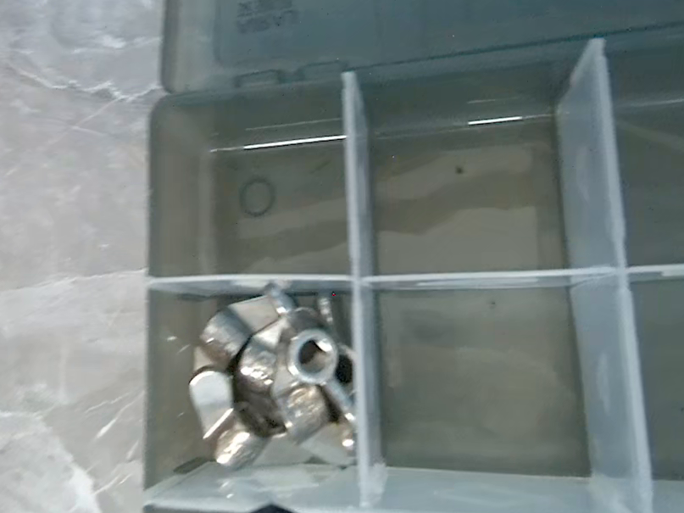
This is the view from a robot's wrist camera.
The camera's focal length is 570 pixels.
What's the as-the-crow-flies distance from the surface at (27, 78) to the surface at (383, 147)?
7.2 in.
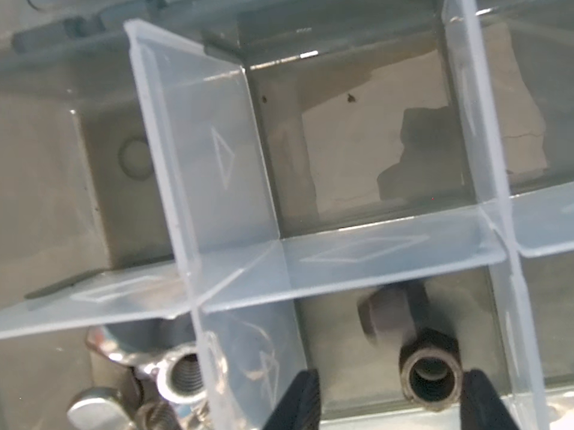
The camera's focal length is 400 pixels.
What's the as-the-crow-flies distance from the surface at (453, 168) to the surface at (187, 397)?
4.1 in.
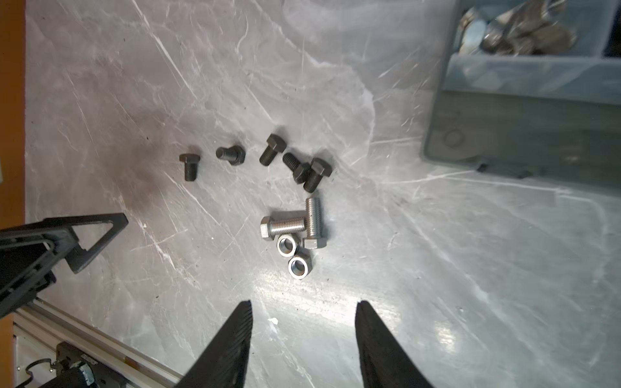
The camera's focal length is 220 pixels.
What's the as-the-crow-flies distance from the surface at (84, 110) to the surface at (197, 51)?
10.8 in.
